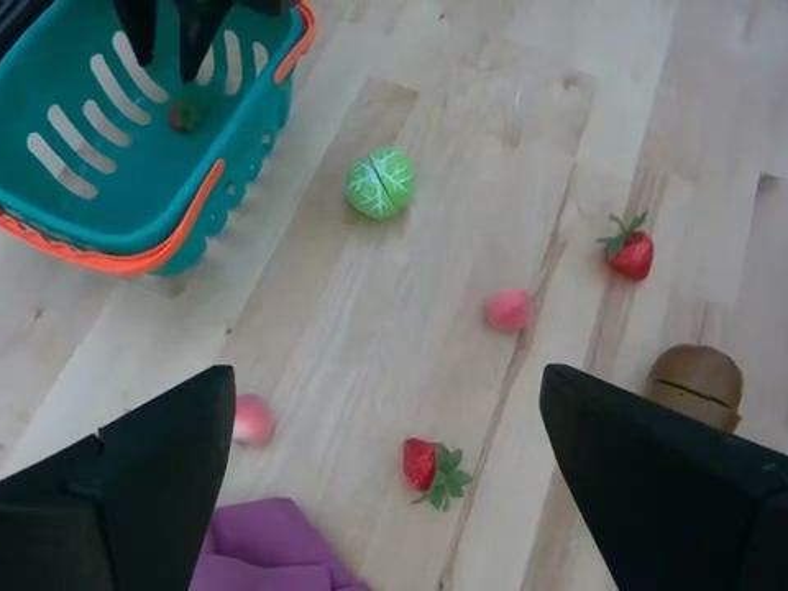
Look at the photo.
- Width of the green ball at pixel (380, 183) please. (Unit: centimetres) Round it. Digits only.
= 5
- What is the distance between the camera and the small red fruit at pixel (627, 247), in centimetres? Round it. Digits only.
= 37
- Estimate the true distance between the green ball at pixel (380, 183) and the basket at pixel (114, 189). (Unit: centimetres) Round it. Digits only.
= 21
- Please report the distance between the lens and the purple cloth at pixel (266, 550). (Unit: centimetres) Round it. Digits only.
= 31
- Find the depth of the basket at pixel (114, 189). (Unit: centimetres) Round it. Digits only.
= 42
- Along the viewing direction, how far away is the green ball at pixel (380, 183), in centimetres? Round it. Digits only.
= 38
